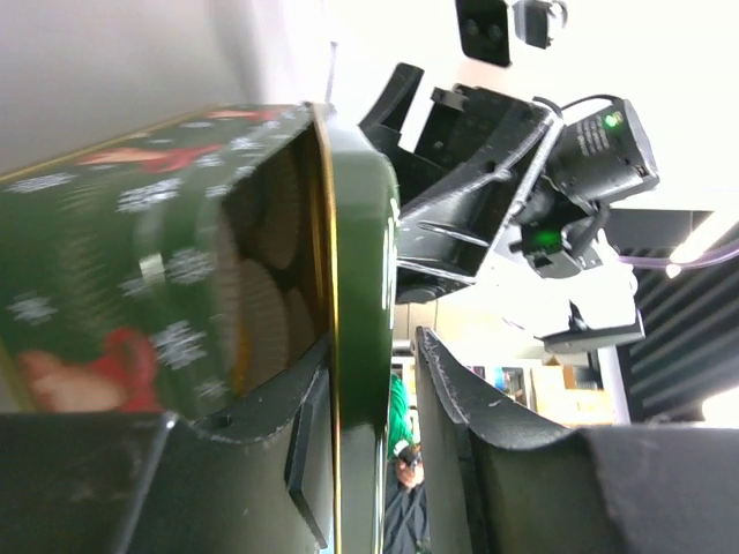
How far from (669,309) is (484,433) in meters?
3.935

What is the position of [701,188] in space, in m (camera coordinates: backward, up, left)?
(-0.797, 0.159, -0.583)

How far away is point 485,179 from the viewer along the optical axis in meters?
0.239

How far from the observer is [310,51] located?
43.6cm

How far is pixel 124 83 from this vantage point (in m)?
0.148

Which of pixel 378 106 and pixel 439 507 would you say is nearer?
pixel 439 507

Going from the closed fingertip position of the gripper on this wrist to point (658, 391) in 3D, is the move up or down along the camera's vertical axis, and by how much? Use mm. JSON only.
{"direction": "down", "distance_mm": 847}

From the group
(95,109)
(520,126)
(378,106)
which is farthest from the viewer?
(378,106)

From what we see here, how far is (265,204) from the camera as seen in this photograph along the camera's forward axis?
23.5cm

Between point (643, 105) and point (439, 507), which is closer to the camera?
point (439, 507)

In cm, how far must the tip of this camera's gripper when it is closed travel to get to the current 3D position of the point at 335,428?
4.1

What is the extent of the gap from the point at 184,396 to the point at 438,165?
0.233 m

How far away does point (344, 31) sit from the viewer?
1.954 feet

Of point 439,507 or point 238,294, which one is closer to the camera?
point 439,507

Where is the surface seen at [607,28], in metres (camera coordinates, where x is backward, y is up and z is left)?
(-0.555, 0.311, -0.289)

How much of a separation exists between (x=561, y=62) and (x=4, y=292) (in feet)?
2.210

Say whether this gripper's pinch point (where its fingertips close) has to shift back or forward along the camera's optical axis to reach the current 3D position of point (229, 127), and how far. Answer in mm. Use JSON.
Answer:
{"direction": "forward", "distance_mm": 22}

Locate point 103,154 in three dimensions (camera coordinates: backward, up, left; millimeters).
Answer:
(-125, 35, 76)

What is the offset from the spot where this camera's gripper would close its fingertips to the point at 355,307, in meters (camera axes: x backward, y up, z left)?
(0.040, 0.012, 0.006)

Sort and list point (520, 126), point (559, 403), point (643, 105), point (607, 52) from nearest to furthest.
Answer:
point (520, 126)
point (607, 52)
point (643, 105)
point (559, 403)

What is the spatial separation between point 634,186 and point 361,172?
26.5cm

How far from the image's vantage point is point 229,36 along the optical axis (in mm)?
236

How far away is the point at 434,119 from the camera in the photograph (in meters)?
0.304

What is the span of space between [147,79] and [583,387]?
4030 millimetres

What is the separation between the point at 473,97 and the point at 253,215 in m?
0.154

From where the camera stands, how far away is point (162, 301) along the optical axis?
0.091m

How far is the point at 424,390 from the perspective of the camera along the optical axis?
0.333ft
